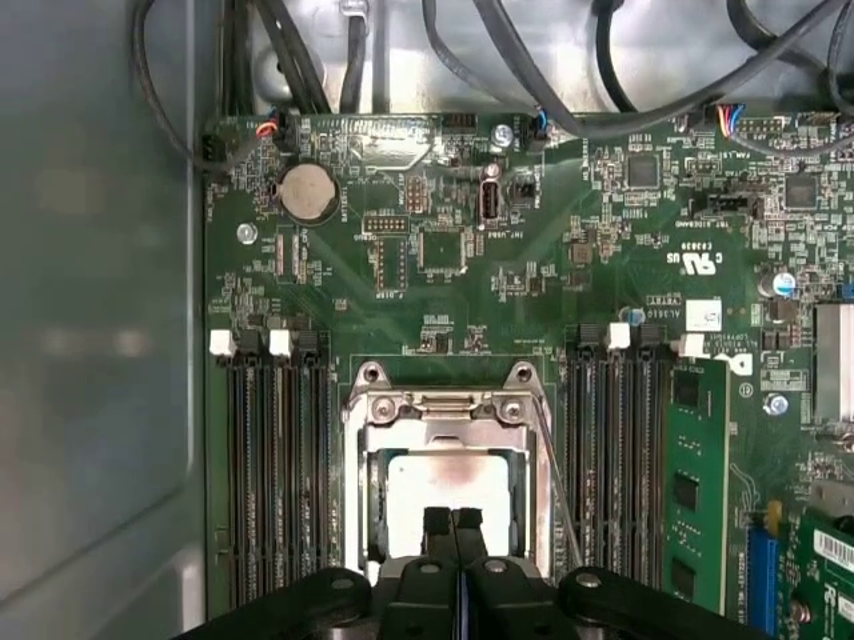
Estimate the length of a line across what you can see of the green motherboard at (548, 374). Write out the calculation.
Actual size ~ 22.6 cm
Endpoints: (206, 372), (819, 376)
Apparent size = sqrt((819 - 206)**2 + (376 - 372)**2) = 613 px
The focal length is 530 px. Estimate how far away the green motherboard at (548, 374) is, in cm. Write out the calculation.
Depth = focal length * actual size / apparent size = 530 * 22.6 / 613 = 19.5 cm
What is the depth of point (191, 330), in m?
0.19
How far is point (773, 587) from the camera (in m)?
0.18
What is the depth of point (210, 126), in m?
0.19
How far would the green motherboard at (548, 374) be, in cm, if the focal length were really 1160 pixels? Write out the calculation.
Depth = focal length * actual size / apparent size = 1160 * 22.6 / 613 = 42.8 cm
